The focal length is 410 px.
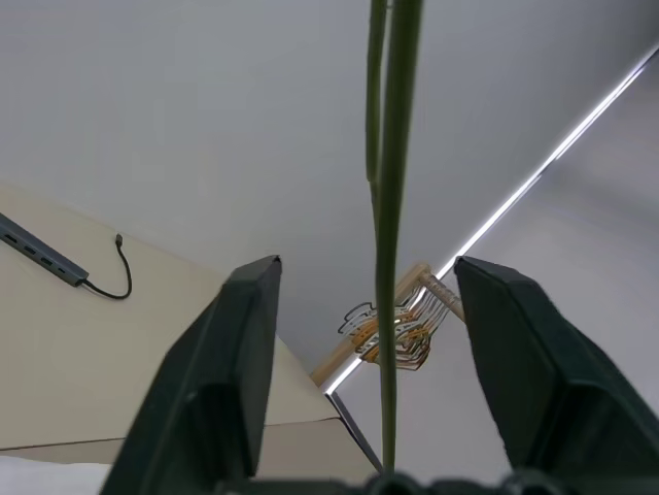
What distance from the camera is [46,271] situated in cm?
44.4

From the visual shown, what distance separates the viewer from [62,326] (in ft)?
1.300

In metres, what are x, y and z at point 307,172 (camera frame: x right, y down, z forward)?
(-0.044, -0.158, 0.845)

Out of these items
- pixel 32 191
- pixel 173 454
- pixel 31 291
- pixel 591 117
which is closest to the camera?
pixel 173 454

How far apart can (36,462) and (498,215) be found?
57.31 inches

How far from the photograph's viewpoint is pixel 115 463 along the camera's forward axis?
0.188 feet

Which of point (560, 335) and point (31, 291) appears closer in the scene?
point (560, 335)

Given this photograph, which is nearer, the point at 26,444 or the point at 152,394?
the point at 152,394

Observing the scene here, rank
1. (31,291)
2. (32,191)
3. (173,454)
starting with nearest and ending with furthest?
(173,454)
(31,291)
(32,191)

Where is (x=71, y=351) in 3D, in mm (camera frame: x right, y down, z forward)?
(-242, 96, 378)

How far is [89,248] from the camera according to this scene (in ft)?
1.825

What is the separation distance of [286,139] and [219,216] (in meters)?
0.191

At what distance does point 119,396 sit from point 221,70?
0.461m

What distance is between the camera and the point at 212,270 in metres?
0.852

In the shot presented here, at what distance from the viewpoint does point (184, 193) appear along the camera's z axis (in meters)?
0.692

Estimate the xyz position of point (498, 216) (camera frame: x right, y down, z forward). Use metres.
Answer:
(0.618, -0.119, 1.468)

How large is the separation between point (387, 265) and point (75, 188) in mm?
613

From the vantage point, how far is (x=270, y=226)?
0.879 metres

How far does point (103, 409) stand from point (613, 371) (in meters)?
0.394

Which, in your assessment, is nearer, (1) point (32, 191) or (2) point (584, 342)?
(2) point (584, 342)

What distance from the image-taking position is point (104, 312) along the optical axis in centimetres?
46.6

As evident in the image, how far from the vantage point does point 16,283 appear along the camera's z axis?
0.395 metres

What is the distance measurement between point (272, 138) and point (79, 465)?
581 millimetres
